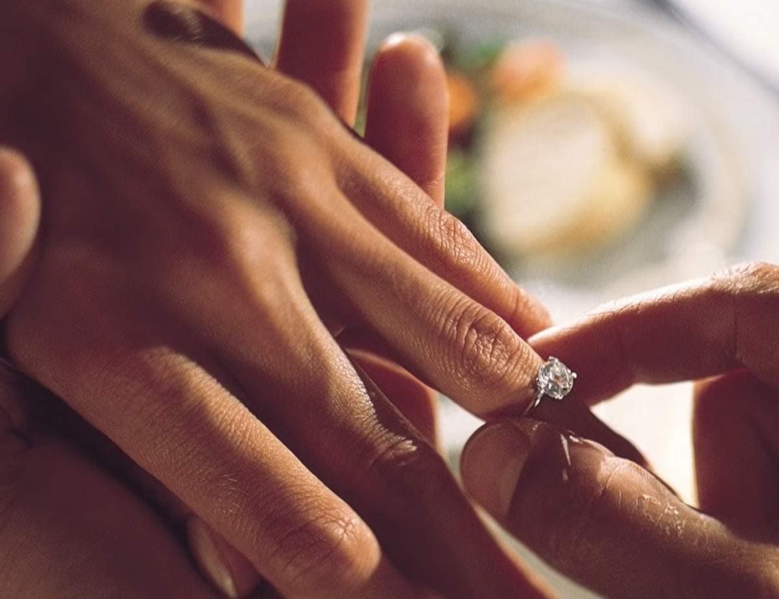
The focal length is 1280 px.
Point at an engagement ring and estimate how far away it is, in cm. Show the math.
Pixel: (553, 381)
Endpoints: (528, 412), (565, 365)
Size in the image = sqrt((565 - 528)**2 + (412 - 365)**2) = 60 px
Real size ~ 1.3 cm
Depth = focal length * real size / size in the image = 1280 * 1.3 / 60 = 27.7 cm
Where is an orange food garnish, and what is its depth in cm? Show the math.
Pixel: (528, 70)
Endpoints: (492, 85), (564, 56)
Size in the image = sqrt((564 - 492)**2 + (85 - 56)**2) = 78 px
Real size ~ 2.7 cm
Depth = focal length * real size / size in the image = 1280 * 2.7 / 78 = 44.3 cm
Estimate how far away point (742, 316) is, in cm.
27.3
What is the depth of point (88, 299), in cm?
26.5
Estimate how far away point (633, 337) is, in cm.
28.5
